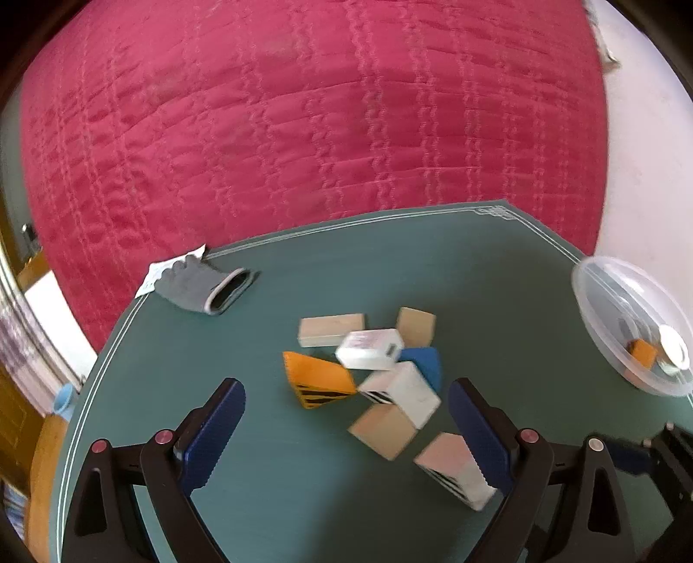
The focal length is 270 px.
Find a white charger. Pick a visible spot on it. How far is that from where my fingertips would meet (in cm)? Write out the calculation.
Where the fingertips would meet: pixel (347, 373), depth ~ 13.1 cm
White charger: pixel (370, 354), depth ~ 19.4 cm
Ahead = object depth - fingertip depth = 19.4 - 13.1 = 6.3 cm
Right of the fingertips ~ 1.7 cm
Down from the fingertips ~ 0.2 cm
Total distance = sqrt(ahead**2 + right**2 + down**2) = sqrt(6.3**2 + 1.7**2 + 0.2**2) = 6.5 cm
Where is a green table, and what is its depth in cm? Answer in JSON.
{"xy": [390, 260], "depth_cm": 34.9}
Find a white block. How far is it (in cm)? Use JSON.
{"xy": [405, 392], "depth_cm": 17.3}
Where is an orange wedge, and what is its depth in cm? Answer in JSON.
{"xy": [314, 379], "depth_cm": 18.4}
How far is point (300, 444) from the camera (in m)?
0.172
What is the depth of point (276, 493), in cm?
14.2
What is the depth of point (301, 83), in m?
0.335
